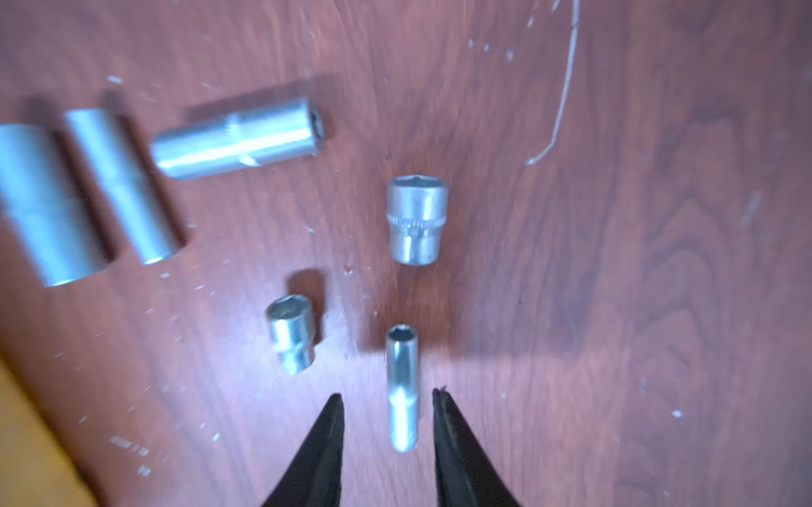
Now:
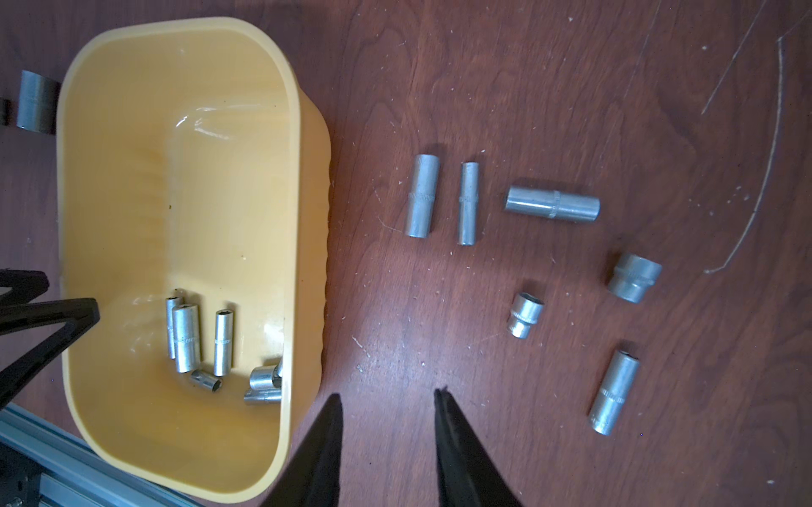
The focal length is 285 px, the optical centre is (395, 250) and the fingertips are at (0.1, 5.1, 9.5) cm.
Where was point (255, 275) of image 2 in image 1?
out of view
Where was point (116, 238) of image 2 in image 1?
out of view
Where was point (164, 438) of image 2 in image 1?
out of view
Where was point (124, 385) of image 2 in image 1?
out of view
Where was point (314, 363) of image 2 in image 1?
out of view
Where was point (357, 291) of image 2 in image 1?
[77, 378]
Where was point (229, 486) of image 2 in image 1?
out of view
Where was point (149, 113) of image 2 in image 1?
out of view
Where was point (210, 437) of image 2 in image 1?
out of view
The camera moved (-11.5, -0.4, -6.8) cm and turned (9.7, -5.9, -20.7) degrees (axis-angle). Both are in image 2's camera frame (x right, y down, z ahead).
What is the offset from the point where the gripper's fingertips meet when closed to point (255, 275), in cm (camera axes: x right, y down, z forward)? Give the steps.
Same point in image 1: out of view, so can't triangulate
Depth ≈ 21.5 cm
Right of the camera = (x - centre x) × depth / focal length = (255 - 395) × 21.5 / 285 = -10.6 cm
Down from the camera = (y - centre y) × depth / focal length = (275 - 250) × 21.5 / 285 = 1.9 cm
From the fingertips = (right, down, depth) - fingertips = (-10.6, 1.9, 21.5) - (0.1, 5.1, 9.5) = (-10.7, -3.2, 12.0) cm
Between the fingers? no
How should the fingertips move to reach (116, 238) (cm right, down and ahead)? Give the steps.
Same point in image 1: out of view, so can't triangulate
Depth ≈ 20.0 cm
Right of the camera = (x - centre x) × depth / focal length = (116 - 395) × 20.0 / 285 = -19.6 cm
Down from the camera = (y - centre y) × depth / focal length = (238 - 250) × 20.0 / 285 = -0.8 cm
From the fingertips = (right, down, depth) - fingertips = (-19.6, -0.8, 20.0) - (0.1, 5.1, 9.5) = (-19.7, -5.9, 10.5) cm
Between the fingers? no
